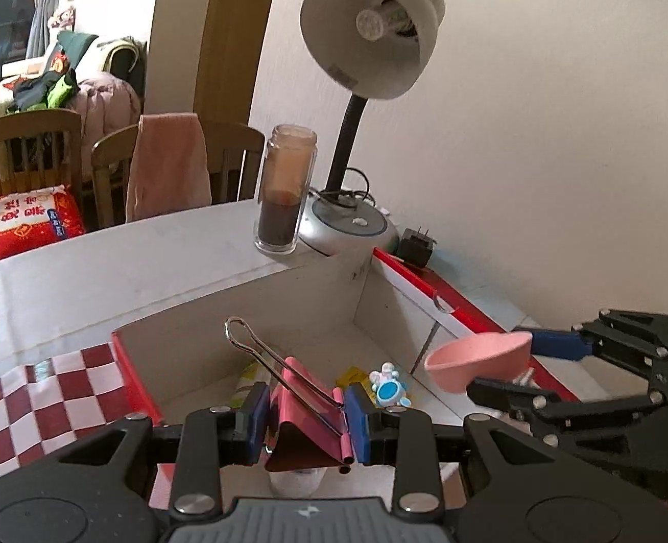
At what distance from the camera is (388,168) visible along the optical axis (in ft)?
2.573

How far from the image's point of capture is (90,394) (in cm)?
28.6

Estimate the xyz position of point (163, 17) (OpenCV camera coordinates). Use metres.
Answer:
(-0.793, -1.266, 1.426)

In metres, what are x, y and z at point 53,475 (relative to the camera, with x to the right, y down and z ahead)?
(-0.056, 0.040, 0.053)

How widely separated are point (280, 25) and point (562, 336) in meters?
1.012

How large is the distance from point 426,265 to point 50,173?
155.1 centimetres

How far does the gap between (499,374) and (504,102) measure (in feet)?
1.807

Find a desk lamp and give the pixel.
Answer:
[362, 51]

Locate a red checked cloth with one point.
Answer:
[30,409]

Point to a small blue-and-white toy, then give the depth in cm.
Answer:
(388, 385), 31.0 cm

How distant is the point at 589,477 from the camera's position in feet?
0.180

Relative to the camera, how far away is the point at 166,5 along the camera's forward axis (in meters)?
1.397

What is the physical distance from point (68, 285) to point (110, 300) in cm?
6.7

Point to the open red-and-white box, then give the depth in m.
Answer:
(362, 307), 0.439 m

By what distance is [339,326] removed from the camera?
0.439 m

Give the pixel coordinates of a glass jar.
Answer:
(283,194)

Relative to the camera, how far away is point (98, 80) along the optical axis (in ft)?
4.497

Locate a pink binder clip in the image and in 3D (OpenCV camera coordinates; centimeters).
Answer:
(306,419), at (-0.9, 5.1, 12.7)

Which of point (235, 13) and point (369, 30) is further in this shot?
point (235, 13)

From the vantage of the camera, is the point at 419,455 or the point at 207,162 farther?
the point at 207,162

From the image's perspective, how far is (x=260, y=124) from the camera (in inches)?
41.14

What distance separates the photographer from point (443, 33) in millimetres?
602
